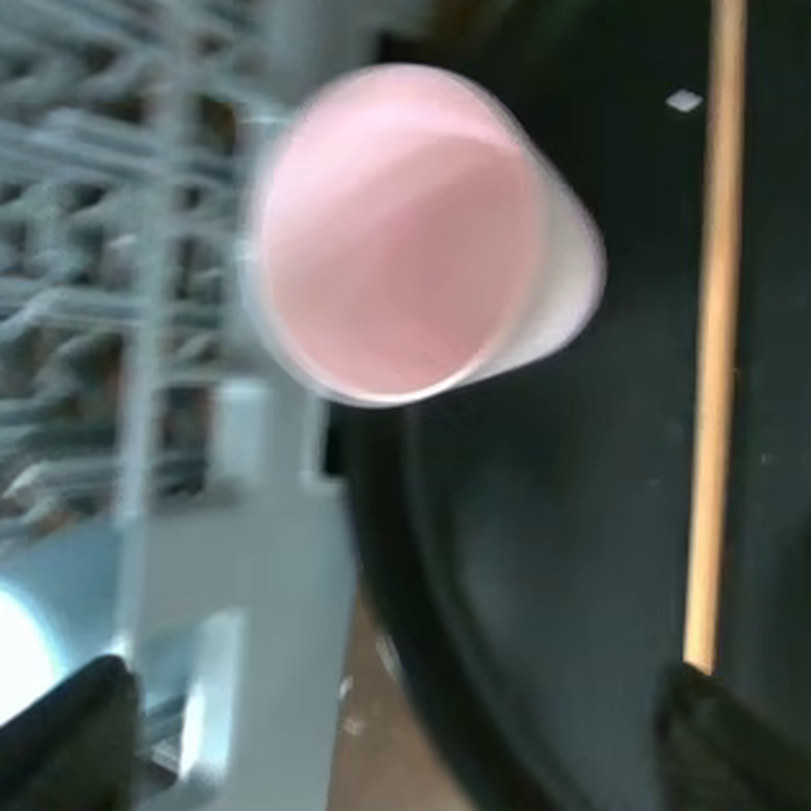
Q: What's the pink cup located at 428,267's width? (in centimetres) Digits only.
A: 8.0
